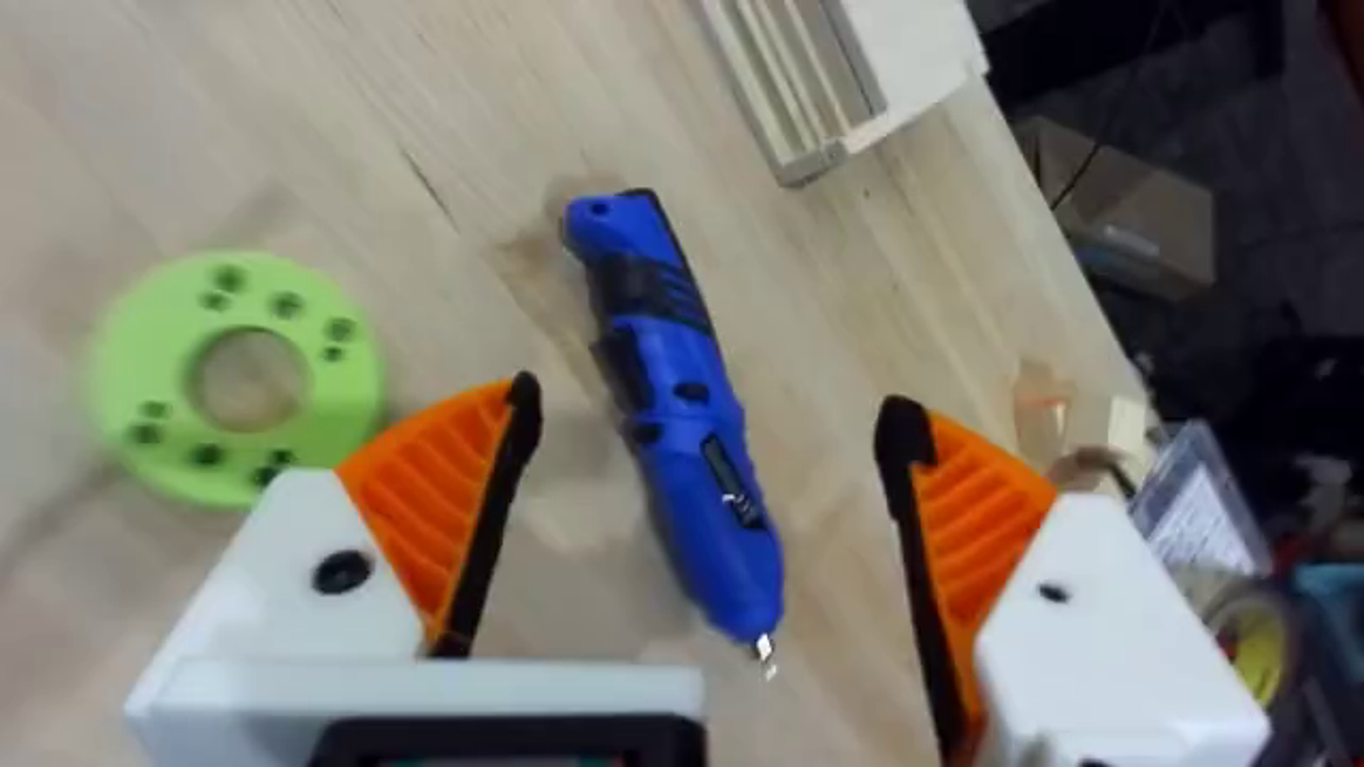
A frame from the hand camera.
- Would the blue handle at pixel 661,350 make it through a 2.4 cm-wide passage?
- no
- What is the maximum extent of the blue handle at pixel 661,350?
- I make the blue handle at pixel 661,350 about 19.8 cm.
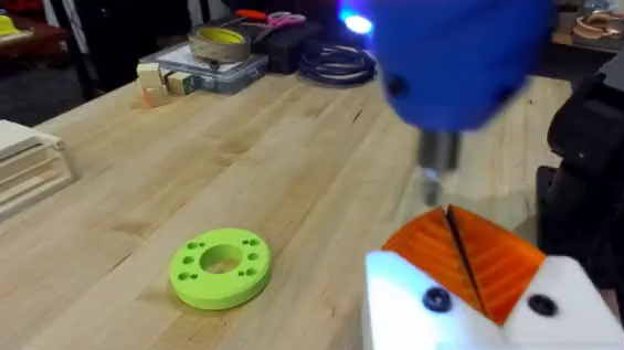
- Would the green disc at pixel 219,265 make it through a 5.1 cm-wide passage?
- no
